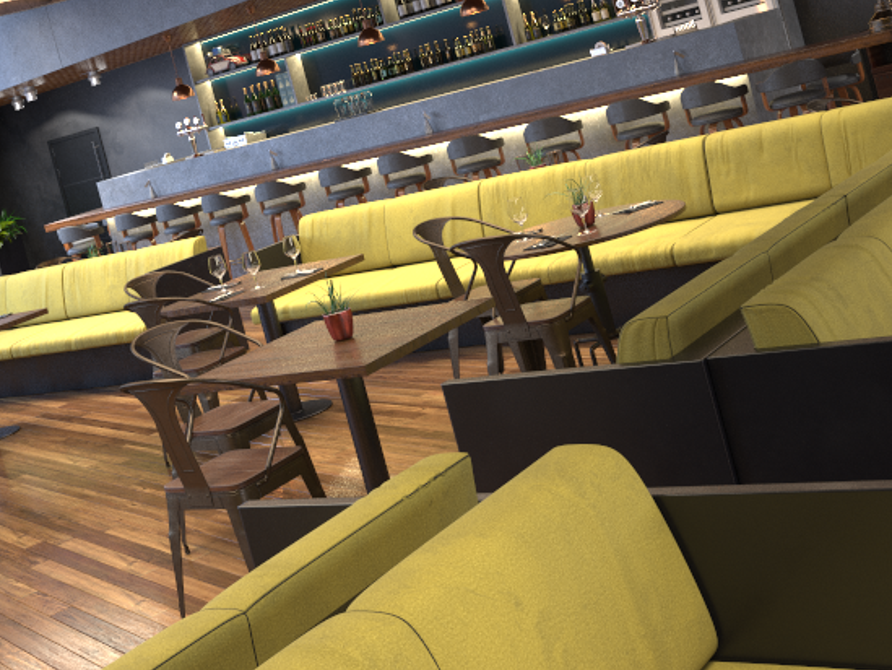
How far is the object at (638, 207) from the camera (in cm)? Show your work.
Opposite edges: (609, 214), (659, 201)
Real size ≈ 25.0 cm
Size in the image = √((659 - 609)² + (214 - 201)²) = 52 px
Focal length ≈ 1440 px
Depth = focal length × real size / size in the image = 1440 × 25.0 / 52 = 692.3 cm
